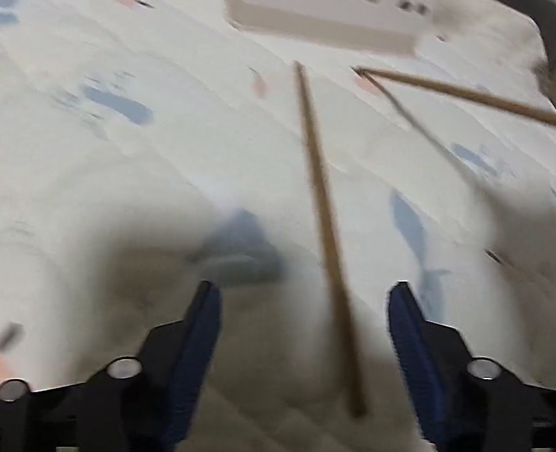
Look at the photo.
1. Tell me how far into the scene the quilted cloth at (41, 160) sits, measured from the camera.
6.7 inches, roughly.
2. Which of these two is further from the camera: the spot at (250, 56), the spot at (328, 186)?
The spot at (250, 56) is the farther one.
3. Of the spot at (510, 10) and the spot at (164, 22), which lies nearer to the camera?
The spot at (164, 22), it seems.
